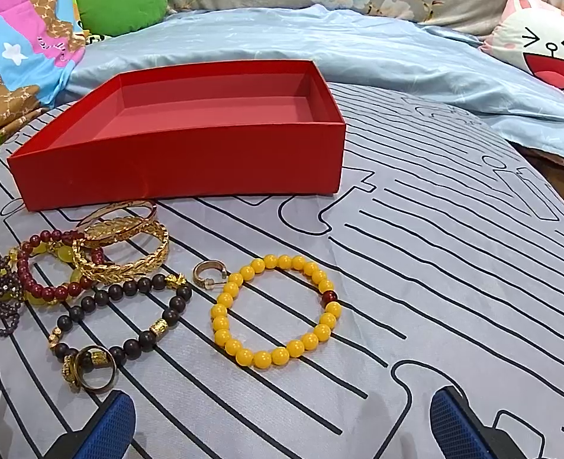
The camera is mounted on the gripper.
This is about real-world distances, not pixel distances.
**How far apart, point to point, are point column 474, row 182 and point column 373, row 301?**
169 mm

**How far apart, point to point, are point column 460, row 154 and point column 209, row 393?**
304 mm

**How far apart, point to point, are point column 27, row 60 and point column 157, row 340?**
678 mm

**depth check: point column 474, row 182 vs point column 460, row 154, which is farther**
Point column 460, row 154

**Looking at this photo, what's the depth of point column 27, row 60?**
517 mm

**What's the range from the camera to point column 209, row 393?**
133 mm

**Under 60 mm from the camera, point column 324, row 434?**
No

